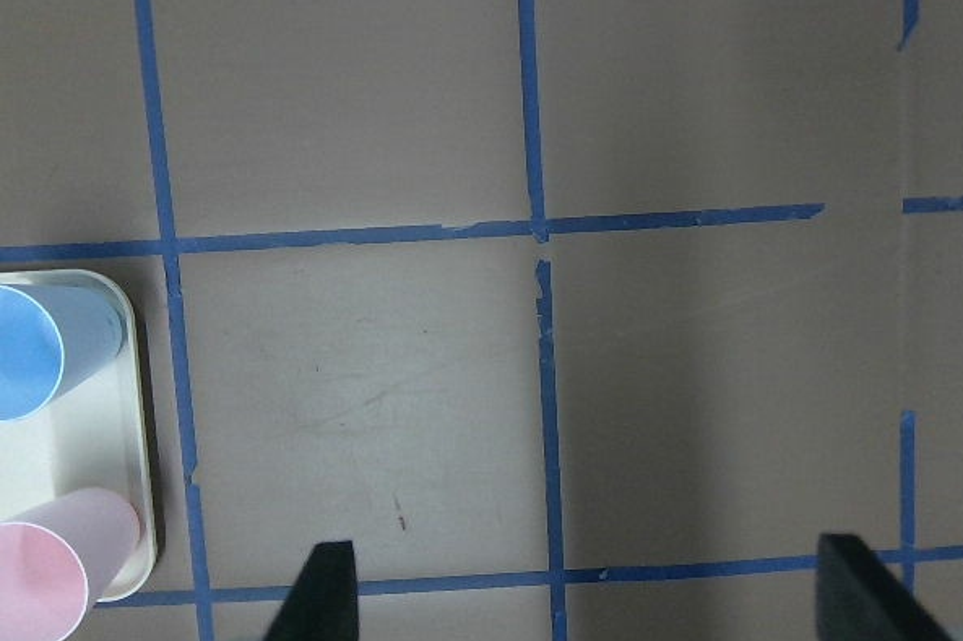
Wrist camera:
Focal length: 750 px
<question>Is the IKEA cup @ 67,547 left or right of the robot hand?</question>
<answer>Left</answer>
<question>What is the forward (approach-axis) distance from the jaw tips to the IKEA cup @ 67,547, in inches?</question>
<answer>11.3 inches</answer>
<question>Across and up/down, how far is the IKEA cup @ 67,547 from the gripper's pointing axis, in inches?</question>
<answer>Left: 11.6 inches, then down: 5.4 inches</answer>
